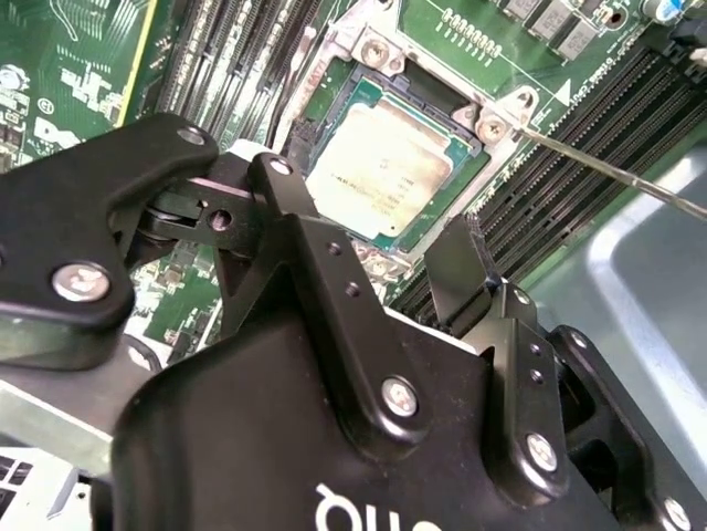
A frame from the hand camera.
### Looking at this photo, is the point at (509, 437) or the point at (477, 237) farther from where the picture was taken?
the point at (477, 237)

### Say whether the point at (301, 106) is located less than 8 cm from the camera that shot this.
no

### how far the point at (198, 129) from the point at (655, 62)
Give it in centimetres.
around 14.1 cm

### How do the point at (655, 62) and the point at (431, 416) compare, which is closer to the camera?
the point at (431, 416)

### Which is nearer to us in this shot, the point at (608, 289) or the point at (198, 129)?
the point at (198, 129)

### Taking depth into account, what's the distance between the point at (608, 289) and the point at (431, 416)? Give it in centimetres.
around 13.2 cm

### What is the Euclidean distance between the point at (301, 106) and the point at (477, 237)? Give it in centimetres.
around 7.5 cm

